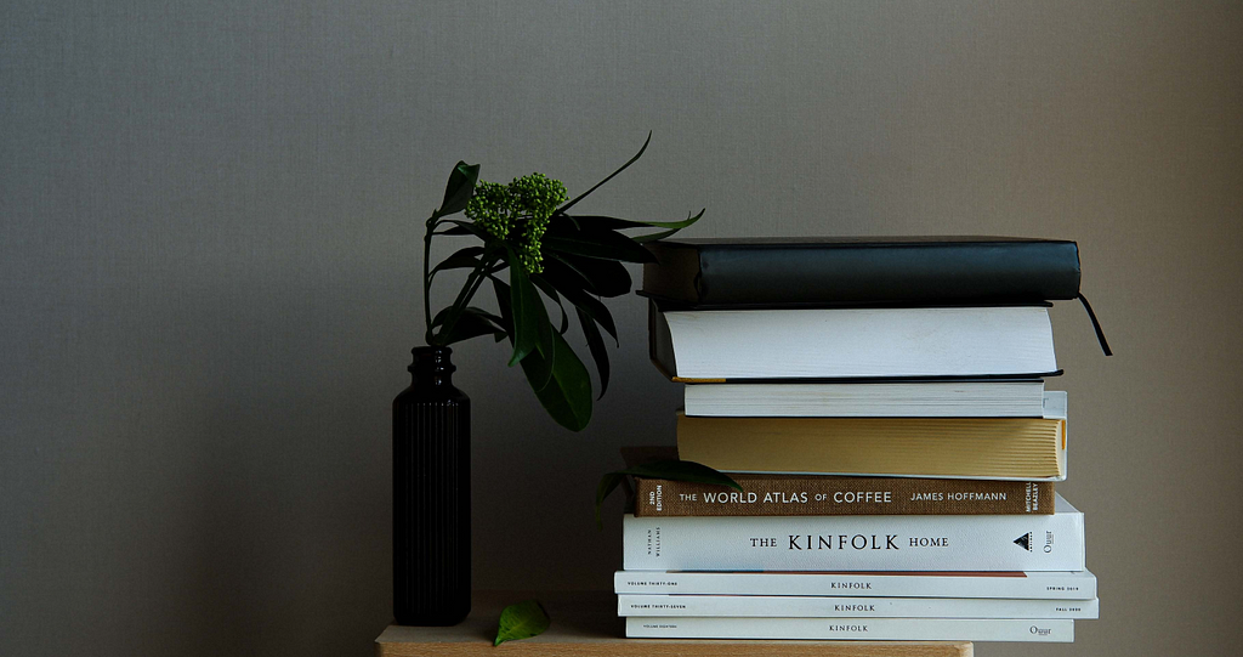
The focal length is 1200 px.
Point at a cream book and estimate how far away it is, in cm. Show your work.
Location: (883, 447)
Opposite edges: (677, 443), (1066, 447)
Apparent size = √((1066 − 677)² + (447 − 443)²) = 389 px
True size ≈ 23.9 cm
Depth = focal length × true size / apparent size = 1200 × 23.9 / 389 = 73.7 cm
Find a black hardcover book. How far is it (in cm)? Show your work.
Location: (861, 270)
Opposite edges: (643, 273), (1077, 270)
Apparent size = √((1077 − 643)² + (273 − 270)²) = 434 px
True size ≈ 25.7 cm
Depth = focal length × true size / apparent size = 1200 × 25.7 / 434 = 71.1 cm
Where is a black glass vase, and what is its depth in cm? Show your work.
Location: (430, 494)
Opposite edges: (430, 347), (430, 623)
Apparent size = 623 − 347 = 276 px
True size ≈ 17.7 cm
Depth = focal length × true size / apparent size = 1200 × 17.7 / 276 = 77.0 cm
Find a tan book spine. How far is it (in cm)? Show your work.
Location: (843, 497)
Opposite edges: (634, 500), (1051, 497)
Apparent size = √((1051 − 634)² + (500 − 497)²) = 417 px
True size ≈ 25.7 cm
Depth = focal length × true size / apparent size = 1200 × 25.7 / 417 = 74.0 cm
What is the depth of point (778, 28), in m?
0.951
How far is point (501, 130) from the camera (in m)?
0.954
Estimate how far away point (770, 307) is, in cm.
72.9
